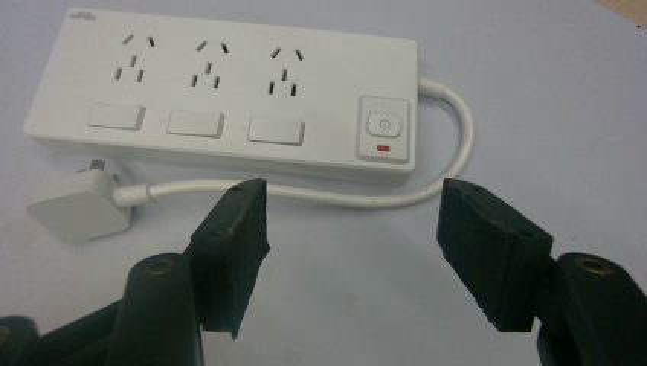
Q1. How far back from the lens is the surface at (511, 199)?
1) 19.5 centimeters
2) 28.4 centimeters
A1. 1

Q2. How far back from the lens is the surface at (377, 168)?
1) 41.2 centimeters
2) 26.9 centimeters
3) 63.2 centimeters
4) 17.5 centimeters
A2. 4

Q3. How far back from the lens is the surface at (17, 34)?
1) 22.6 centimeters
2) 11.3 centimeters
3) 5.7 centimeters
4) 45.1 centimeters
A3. 1

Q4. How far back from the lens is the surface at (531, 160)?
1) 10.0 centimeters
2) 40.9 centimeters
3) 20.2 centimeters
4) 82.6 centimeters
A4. 3

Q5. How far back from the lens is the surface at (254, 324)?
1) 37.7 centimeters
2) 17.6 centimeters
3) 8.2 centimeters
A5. 2

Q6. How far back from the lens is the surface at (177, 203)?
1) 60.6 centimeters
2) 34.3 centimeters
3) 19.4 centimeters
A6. 3

